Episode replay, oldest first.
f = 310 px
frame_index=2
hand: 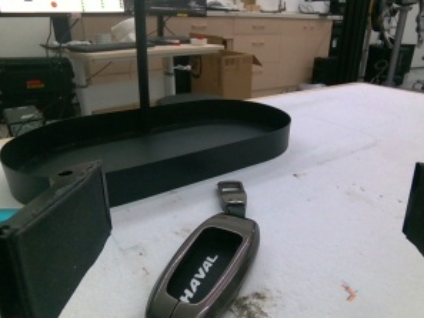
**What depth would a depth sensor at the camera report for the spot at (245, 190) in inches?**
10.5 inches

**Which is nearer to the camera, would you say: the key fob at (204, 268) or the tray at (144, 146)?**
The key fob

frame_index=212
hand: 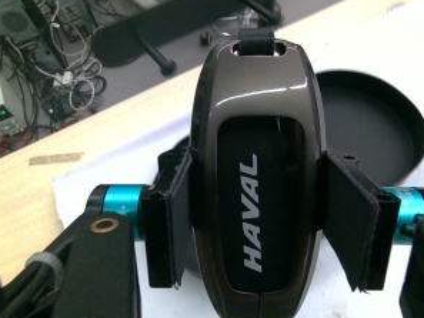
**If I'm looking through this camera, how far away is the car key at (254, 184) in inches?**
3.3 inches

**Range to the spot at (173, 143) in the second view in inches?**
14.2 inches

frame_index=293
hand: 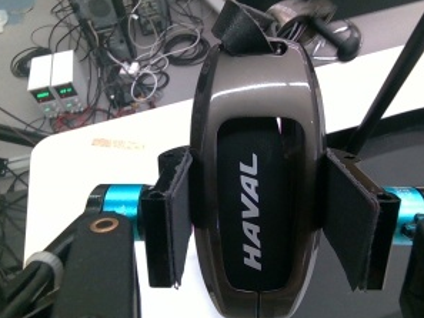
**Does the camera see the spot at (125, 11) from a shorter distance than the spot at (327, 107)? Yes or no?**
No

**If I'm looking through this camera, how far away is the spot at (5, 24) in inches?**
73.6 inches

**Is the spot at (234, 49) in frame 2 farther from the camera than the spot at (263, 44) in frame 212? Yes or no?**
Yes

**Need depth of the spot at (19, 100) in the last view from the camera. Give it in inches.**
58.1 inches

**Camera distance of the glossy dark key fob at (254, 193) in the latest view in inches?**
3.3 inches

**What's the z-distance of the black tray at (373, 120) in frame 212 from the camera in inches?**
13.6 inches

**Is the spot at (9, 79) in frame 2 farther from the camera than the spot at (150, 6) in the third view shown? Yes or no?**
Yes

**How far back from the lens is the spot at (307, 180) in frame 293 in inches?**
3.1 inches

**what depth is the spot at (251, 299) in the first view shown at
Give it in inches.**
6.3 inches

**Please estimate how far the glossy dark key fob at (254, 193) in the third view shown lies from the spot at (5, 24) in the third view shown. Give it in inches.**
91.2 inches

